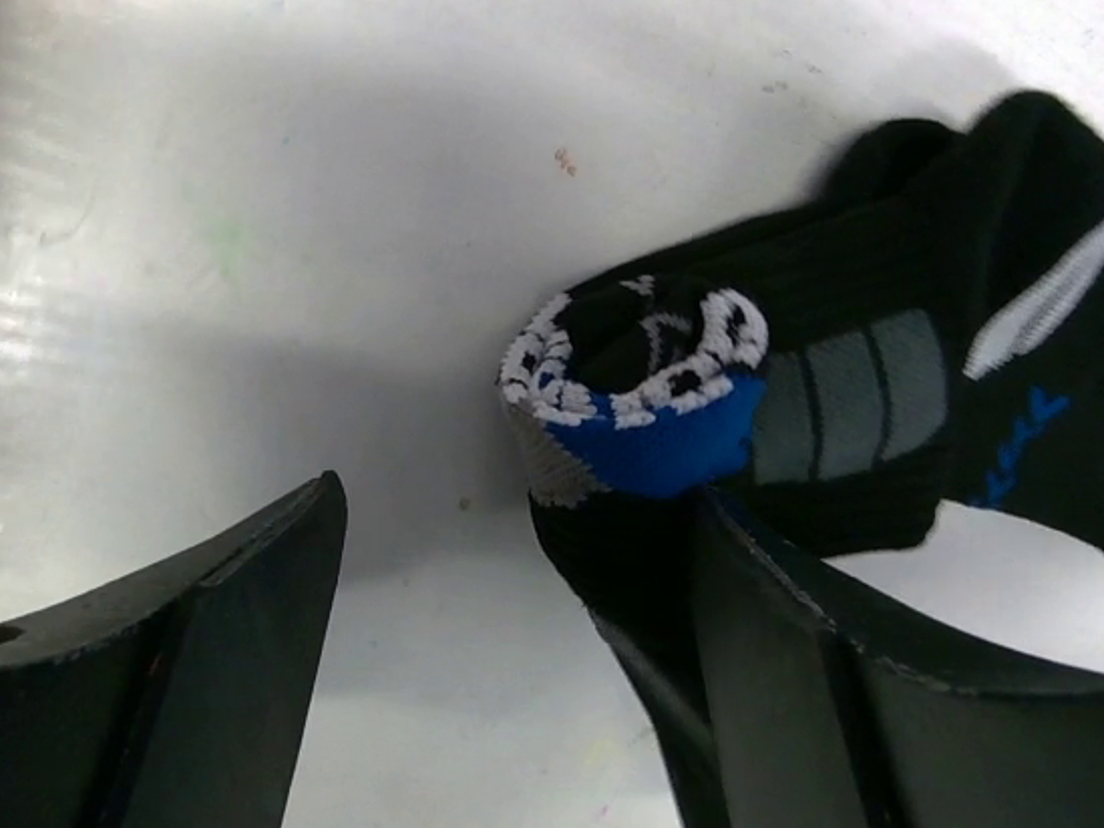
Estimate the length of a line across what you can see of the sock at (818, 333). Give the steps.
Physical span ≈ 7.7 cm
Endpoints: (759, 218), (924, 535)
Span in pixels = √((924 − 759)² + (535 − 218)²) = 357 px
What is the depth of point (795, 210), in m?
0.174
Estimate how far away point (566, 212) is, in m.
0.157
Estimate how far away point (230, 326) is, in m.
0.143
